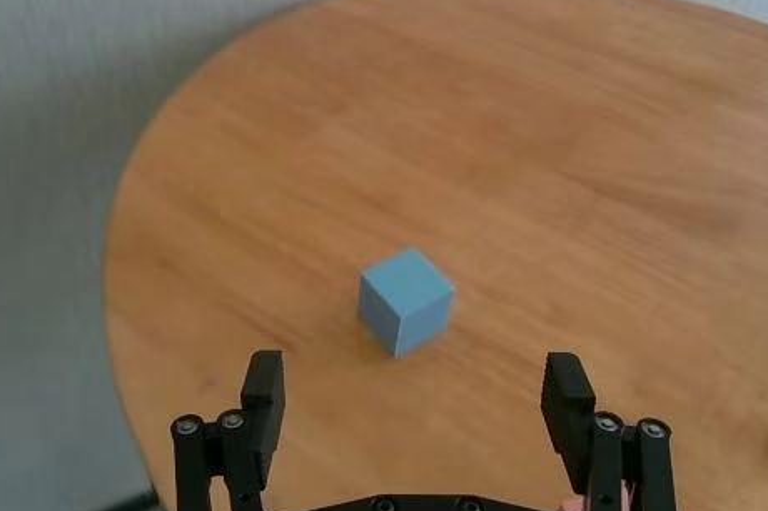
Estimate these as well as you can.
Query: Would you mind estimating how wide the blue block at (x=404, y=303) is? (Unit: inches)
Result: 1.7in
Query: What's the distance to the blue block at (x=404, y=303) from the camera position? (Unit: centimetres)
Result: 27.9cm
